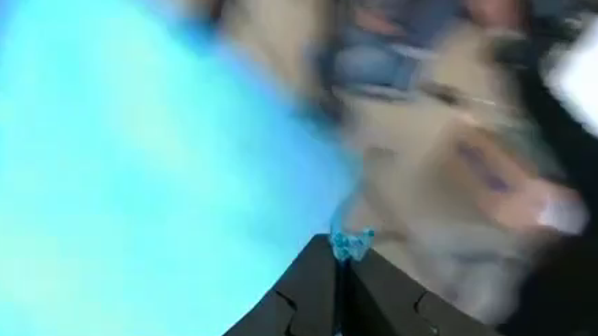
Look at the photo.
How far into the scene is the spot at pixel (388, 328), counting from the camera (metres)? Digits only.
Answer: 0.064
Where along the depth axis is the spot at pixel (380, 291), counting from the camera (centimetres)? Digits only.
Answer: 7.4
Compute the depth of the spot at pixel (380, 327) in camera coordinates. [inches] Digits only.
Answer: 2.7
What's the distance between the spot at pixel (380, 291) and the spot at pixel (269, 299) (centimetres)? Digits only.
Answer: 1.9
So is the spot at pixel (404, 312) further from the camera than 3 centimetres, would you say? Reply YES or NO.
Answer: YES.
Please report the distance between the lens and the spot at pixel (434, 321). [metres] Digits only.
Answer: 0.063
